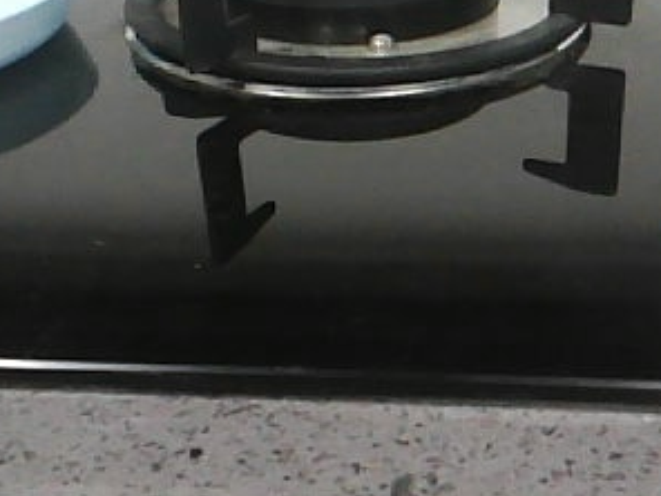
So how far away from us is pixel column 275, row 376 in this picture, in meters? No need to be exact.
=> About 0.23m from the camera.
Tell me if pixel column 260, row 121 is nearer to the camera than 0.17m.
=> Nope.
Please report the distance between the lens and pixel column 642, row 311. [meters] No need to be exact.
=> Roughly 0.24m.
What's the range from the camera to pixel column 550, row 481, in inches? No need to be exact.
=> It's roughly 8in from the lens.
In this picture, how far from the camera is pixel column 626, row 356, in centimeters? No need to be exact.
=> Roughly 23cm.
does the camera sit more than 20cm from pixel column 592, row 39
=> Yep.
